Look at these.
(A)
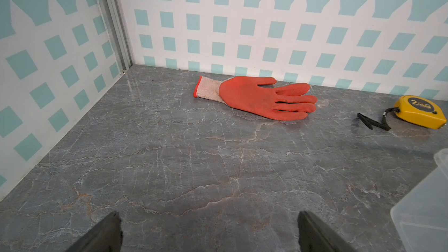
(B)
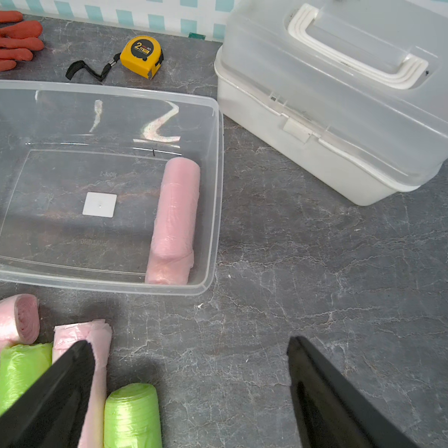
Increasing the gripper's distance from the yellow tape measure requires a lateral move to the right.
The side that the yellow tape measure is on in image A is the right.
